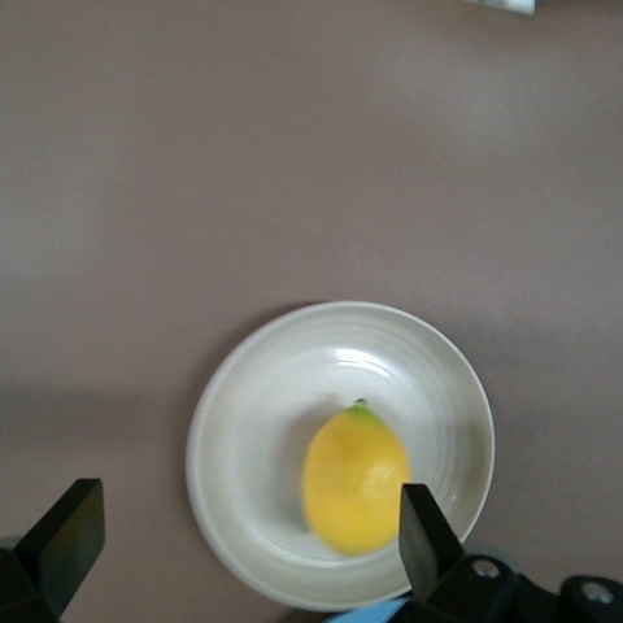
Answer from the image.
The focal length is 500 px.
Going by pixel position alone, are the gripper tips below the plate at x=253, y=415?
yes
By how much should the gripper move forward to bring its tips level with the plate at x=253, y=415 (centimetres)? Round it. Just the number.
15
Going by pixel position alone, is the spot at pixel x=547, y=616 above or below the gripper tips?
below
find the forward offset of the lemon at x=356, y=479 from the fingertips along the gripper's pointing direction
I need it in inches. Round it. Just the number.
4
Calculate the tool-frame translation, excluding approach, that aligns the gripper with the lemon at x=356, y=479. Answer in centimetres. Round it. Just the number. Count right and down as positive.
(+5, +4)
